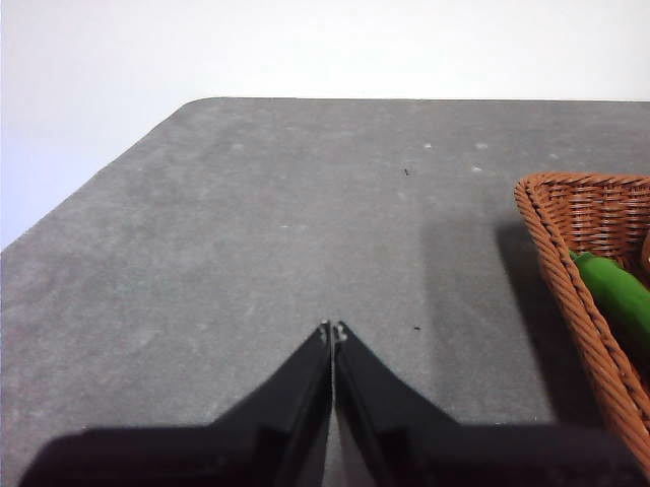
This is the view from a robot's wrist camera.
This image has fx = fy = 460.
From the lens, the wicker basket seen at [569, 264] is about 25.2 centimetres away.
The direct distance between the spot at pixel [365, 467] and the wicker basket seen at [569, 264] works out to 21.0 centimetres.
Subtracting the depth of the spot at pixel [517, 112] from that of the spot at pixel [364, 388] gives -57.6 centimetres.
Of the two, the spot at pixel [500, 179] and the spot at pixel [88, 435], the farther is the spot at pixel [500, 179].
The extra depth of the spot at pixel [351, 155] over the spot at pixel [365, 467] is 46.1 centimetres.
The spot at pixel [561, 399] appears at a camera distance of 25.5 centimetres.
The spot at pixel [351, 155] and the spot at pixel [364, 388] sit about 47.3 centimetres from each other.
